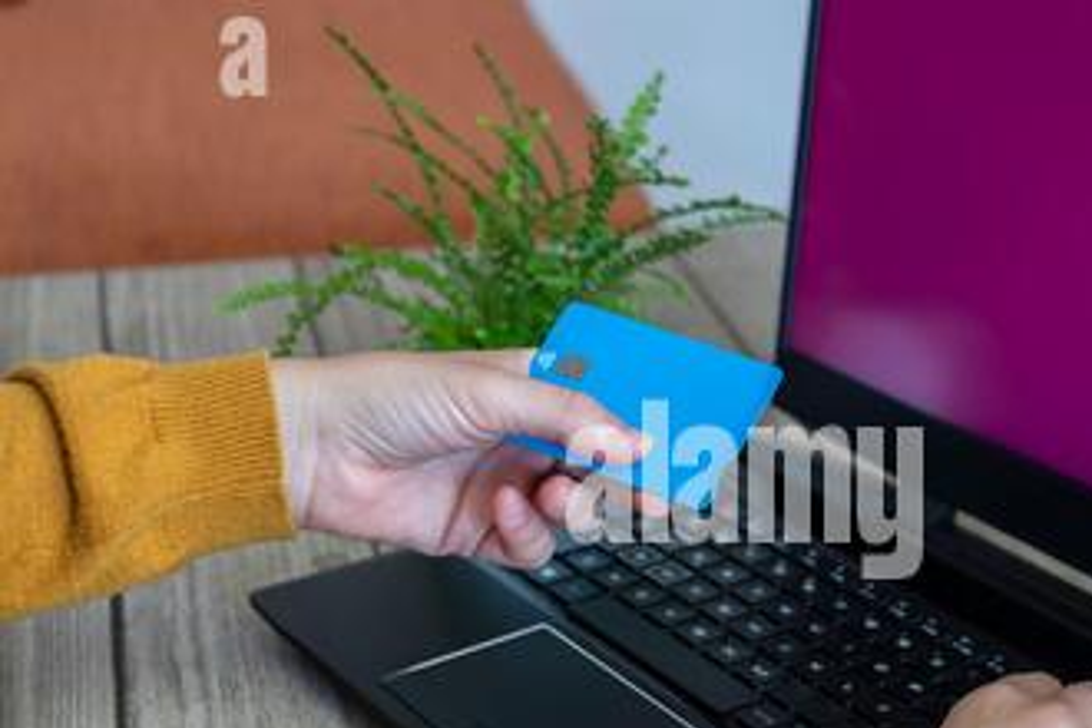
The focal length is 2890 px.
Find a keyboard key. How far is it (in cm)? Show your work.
Position in the image: (663, 653)
Edges: (584, 603), (746, 703)
Apparent span = √((746 − 584)² + (703 − 603)²) = 190 px
Real span ≈ 6.9 cm
Depth = focal length × real span ÷ apparent span = 2890 × 6.9 ÷ 190 = 105.0 cm
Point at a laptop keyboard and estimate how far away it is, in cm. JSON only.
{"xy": [842, 676], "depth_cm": 102.8}
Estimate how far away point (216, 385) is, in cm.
105.2
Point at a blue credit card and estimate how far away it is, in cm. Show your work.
Position in the image: (656, 398)
Edges: (544, 339), (742, 445)
Apparent span = √((742 − 544)² + (445 − 339)²) = 225 px
Real span ≈ 7.9 cm
Depth = focal length × real span ÷ apparent span = 2890 × 7.9 ÷ 225 = 101.5 cm
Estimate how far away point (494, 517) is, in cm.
109.7
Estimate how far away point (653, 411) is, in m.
1.01
